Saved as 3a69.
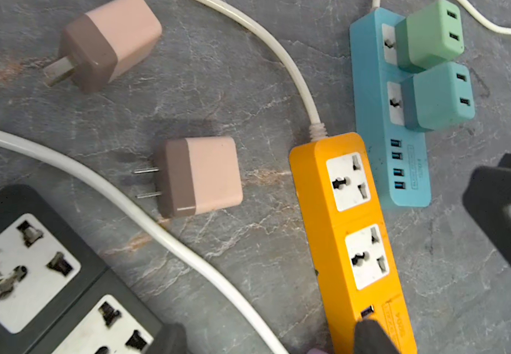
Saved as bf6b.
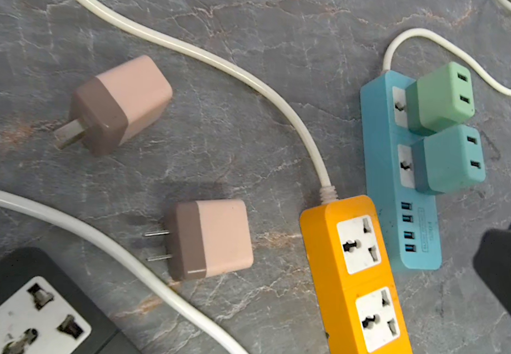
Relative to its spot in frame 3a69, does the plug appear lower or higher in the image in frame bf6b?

lower

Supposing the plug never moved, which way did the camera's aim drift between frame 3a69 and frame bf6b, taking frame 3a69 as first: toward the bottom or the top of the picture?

the top

